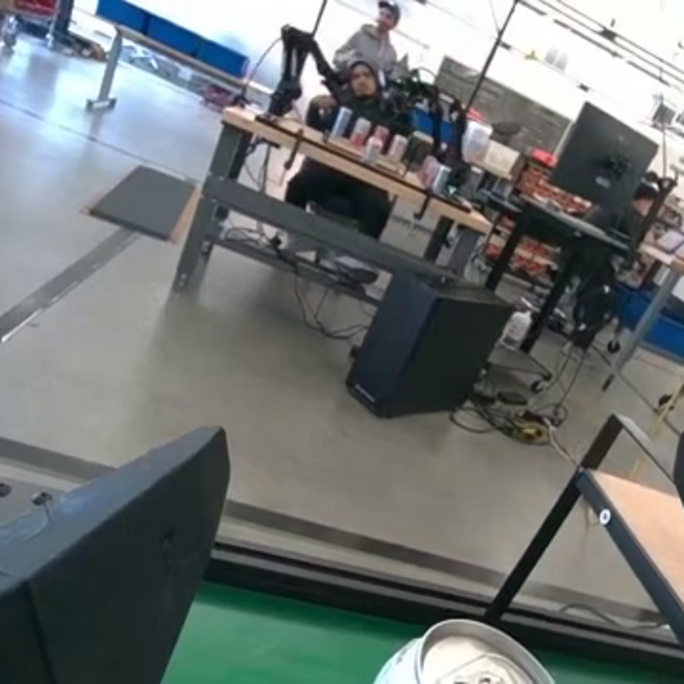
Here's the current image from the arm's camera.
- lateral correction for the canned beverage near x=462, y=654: Right: 3 centimetres
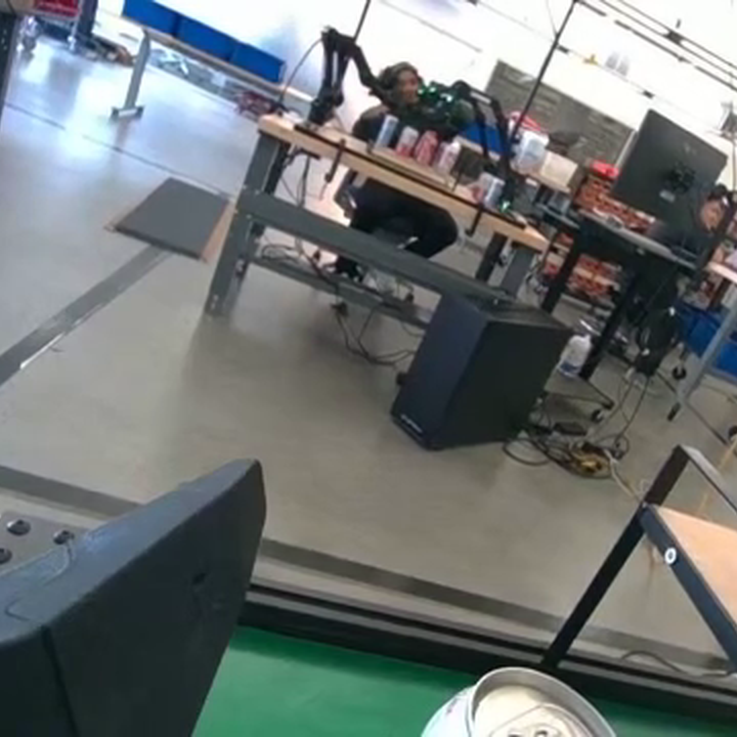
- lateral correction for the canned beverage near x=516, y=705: Right: 3 centimetres
